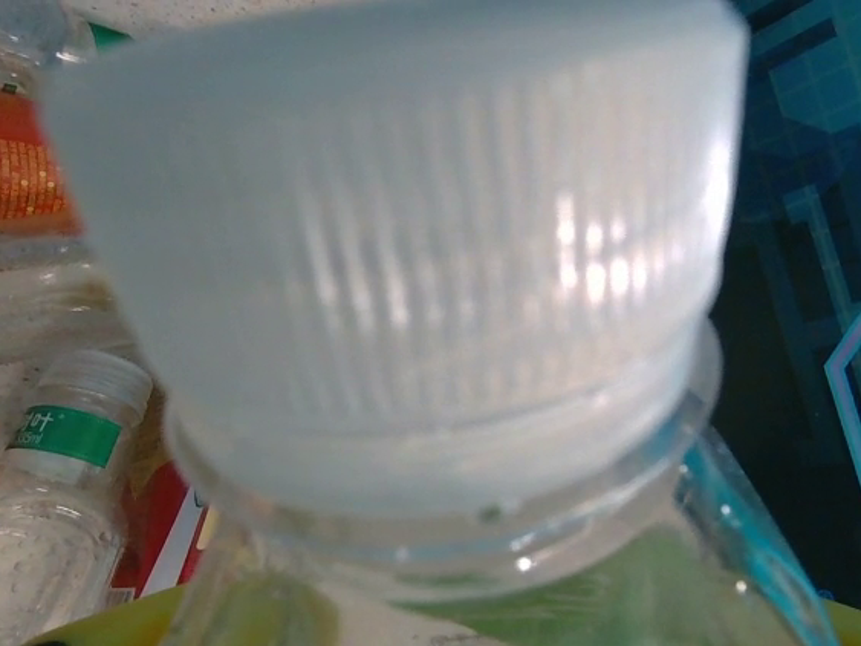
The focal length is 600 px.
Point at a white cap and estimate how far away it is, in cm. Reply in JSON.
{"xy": [101, 374], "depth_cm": 24.6}
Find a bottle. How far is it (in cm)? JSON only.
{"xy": [61, 470], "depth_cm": 22.5}
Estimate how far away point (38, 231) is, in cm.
23.6
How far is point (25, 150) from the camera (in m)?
0.229
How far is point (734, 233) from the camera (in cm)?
67.2
